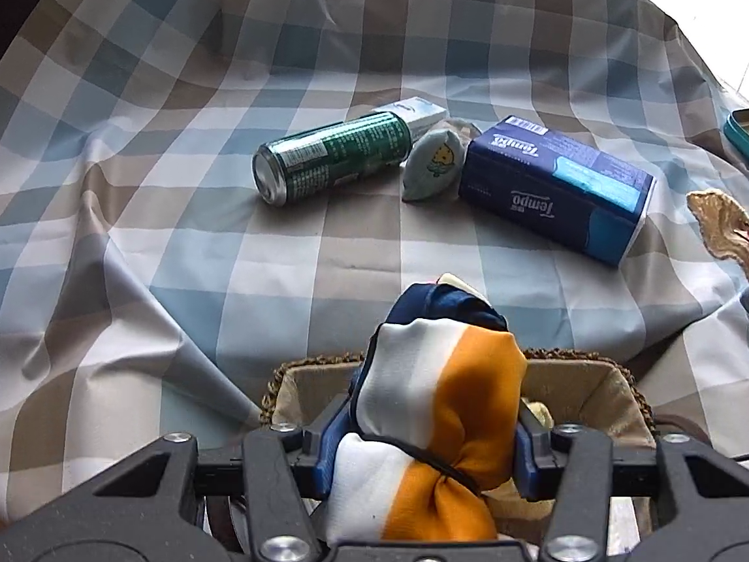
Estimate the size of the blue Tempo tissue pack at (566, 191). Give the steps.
Real size ≈ 15.4 cm
Edge pixels: (467, 147), (639, 224)
Apparent size = √((639 - 467)² + (224 - 147)²) = 188 px
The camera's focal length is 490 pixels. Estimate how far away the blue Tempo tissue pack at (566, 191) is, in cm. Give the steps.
Distance = focal length × real size / apparent size = 490 × 15.4 / 188 = 40.1 cm
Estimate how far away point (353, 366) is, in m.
0.283
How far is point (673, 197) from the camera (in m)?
0.501
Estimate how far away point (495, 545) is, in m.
0.061
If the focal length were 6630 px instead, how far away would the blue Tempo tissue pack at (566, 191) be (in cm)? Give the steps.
Distance = focal length × real size / apparent size = 6630 × 15.4 / 188 = 543.1 cm
